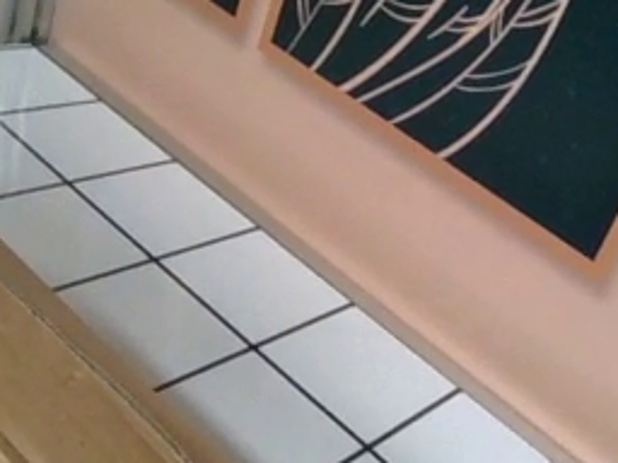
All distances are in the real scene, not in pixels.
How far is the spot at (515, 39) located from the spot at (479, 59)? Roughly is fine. 3 centimetres.
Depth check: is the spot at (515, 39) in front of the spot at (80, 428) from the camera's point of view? No.
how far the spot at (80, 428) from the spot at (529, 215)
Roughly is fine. 38 centimetres.
